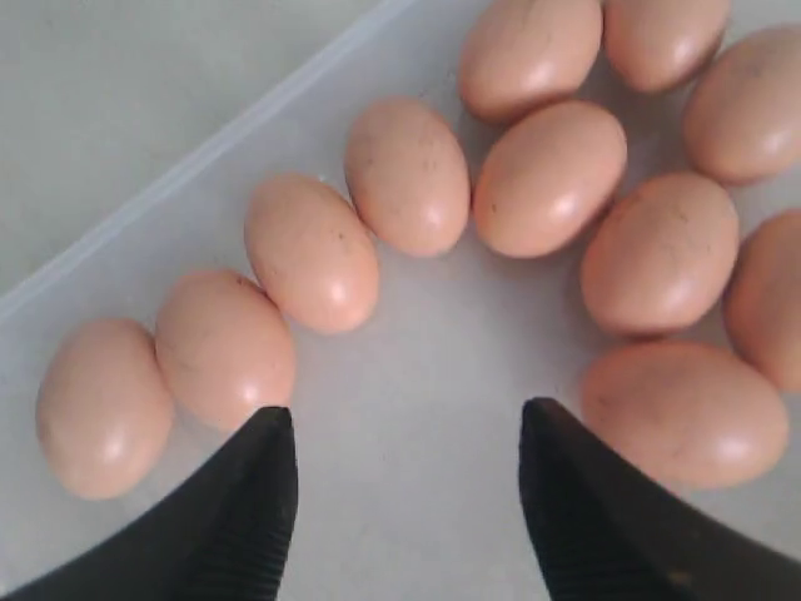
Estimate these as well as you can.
Operator: Could you tell me whether one of the brown eggs would fit into a gap 0.1 meters wide?
Robot: yes
